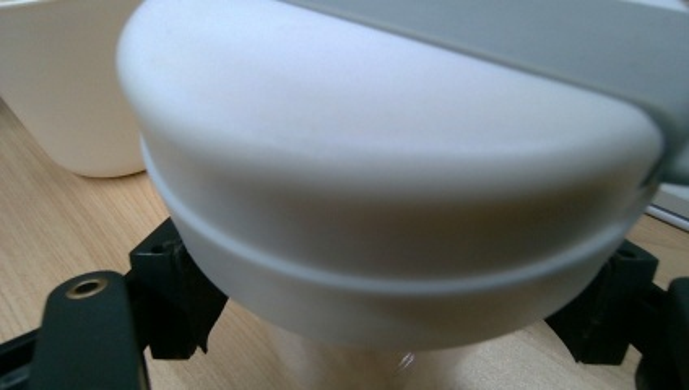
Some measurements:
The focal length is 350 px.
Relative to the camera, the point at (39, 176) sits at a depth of 19.9 centimetres.
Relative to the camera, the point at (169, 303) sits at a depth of 7.3 centimetres.
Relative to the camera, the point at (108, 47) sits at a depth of 15.2 centimetres.
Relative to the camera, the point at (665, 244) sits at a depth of 15.7 centimetres.
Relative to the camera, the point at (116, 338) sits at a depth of 5.3 centimetres.
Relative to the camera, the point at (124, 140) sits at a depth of 18.2 centimetres.
